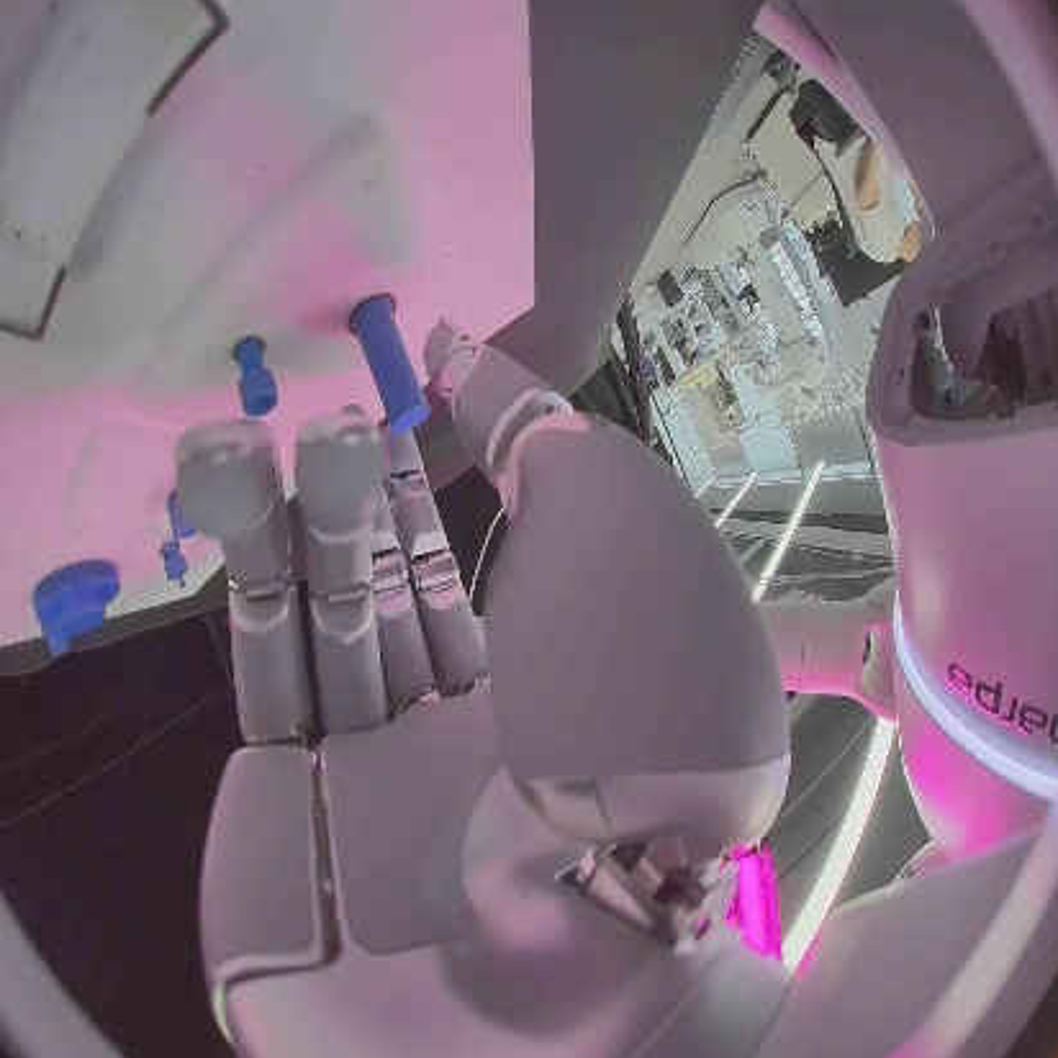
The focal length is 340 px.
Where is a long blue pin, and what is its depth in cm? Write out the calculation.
Location: (399, 391)
Edge pixels: (367, 301), (410, 427)
Size in pixels = √((410 - 367)² + (427 - 301)²) = 133 px
Real size ≈ 4.6 cm
Distance from the camera = focal length · real size / size in pixels = 340 · 4.6 / 133 = 11.8 cm
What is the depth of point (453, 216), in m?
0.121
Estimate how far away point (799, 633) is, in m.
0.292
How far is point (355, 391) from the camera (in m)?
0.178
